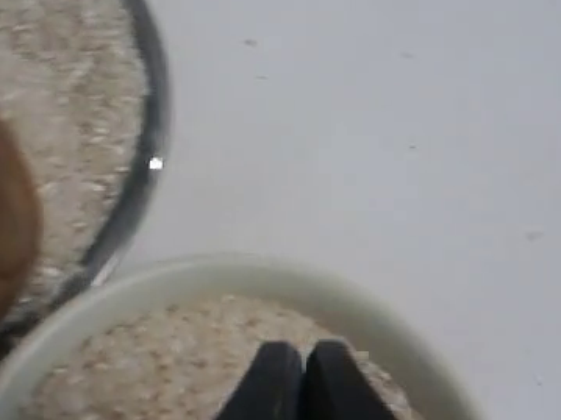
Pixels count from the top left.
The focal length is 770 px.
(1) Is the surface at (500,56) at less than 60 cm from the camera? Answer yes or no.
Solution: yes
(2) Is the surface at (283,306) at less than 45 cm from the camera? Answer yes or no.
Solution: yes
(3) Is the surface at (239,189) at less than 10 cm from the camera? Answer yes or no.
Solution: no
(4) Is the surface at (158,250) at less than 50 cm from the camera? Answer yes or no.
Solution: yes
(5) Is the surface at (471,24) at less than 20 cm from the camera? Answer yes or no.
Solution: no
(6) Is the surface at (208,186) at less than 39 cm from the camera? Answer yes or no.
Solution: yes
